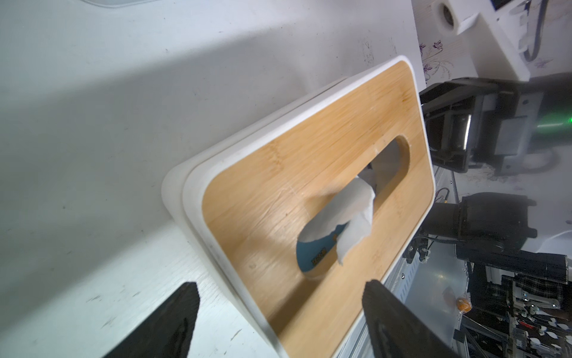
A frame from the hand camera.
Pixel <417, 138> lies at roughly 15.5 centimetres from the camera.
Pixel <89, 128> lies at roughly 11.5 centimetres from the camera.
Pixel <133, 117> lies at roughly 12.8 centimetres from the camera.
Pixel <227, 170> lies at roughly 8.1 centimetres from the camera.
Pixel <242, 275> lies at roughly 8.6 centimetres from the camera.
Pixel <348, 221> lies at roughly 12.0 centimetres from the camera.
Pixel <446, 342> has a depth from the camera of 56.6 centimetres.
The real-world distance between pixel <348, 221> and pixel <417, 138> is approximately 9.1 centimetres.
